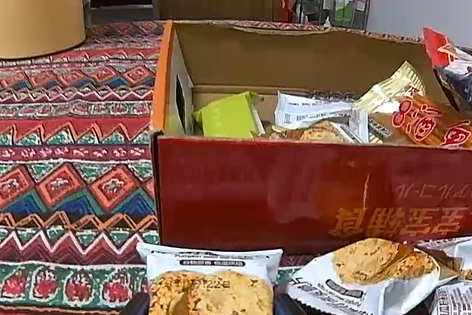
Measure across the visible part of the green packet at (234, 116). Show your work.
Real size ≈ 4.3 cm
Edges: (199, 122), (258, 113)
Size in pixels = √((258 - 199)² + (122 - 113)²) = 60 px
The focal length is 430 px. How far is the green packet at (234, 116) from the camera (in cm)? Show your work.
Distance = focal length × real size / size in pixels = 430 × 4.3 / 60 = 30.8 cm
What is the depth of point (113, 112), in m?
0.37
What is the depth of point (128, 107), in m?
0.37
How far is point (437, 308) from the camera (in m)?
0.15
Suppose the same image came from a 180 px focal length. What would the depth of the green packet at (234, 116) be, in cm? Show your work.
Distance = focal length × real size / size in pixels = 180 × 4.3 / 60 = 12.9 cm
